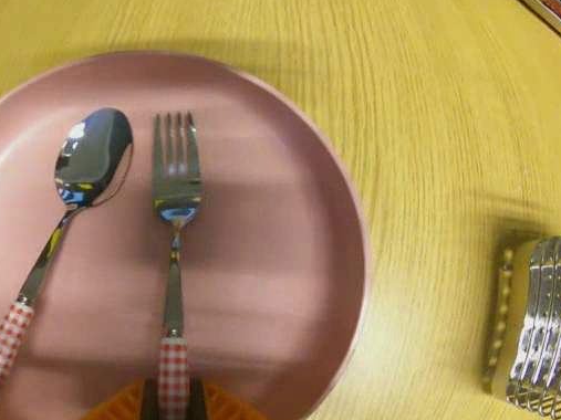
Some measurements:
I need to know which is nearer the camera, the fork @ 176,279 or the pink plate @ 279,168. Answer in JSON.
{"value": "fork"}
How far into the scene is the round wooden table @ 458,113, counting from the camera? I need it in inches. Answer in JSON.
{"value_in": 8.0}
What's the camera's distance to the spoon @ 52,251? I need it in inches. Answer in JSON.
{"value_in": 5.4}
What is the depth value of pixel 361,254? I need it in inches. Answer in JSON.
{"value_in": 5.6}
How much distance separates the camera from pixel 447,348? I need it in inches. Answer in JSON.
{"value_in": 6.3}
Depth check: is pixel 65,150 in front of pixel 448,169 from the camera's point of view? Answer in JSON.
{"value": true}
